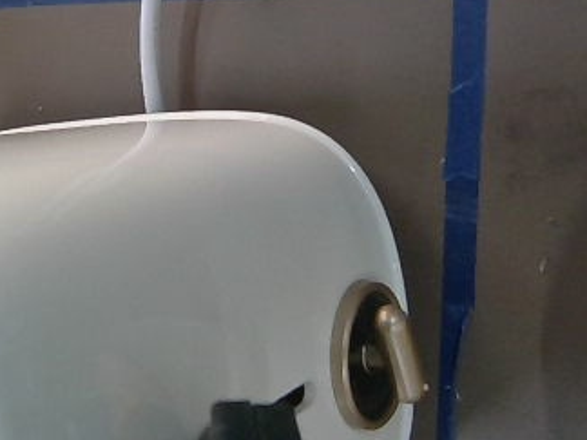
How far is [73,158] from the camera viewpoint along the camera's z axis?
20.6 centimetres

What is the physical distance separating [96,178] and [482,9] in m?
0.124

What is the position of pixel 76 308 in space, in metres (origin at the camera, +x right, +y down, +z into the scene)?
(-0.040, 0.017, 0.155)

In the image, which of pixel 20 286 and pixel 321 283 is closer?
pixel 20 286

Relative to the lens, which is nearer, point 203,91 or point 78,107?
point 203,91

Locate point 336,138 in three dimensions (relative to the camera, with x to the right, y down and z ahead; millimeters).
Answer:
(14, -27, 275)

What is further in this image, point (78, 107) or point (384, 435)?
point (78, 107)

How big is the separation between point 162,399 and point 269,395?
0.036 meters

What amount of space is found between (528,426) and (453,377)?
0.080 ft

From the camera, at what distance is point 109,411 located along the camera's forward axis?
15.4 centimetres

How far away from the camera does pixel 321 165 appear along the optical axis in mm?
246

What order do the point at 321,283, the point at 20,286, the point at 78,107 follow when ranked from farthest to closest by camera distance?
the point at 78,107, the point at 321,283, the point at 20,286

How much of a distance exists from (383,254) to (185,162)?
6.8cm

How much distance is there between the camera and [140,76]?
1.025 feet

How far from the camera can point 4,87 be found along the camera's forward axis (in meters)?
0.353

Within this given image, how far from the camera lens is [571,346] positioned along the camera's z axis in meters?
0.250

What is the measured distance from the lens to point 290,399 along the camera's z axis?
0.677ft

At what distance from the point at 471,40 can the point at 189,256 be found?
114mm

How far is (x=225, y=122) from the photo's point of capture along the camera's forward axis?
0.881 feet

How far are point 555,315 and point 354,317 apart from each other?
64mm

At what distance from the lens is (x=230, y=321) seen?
7.36 inches

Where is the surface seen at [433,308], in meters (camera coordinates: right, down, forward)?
(0.043, 0.027, 0.269)

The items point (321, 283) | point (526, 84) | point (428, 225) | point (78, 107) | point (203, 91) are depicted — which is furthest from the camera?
point (78, 107)
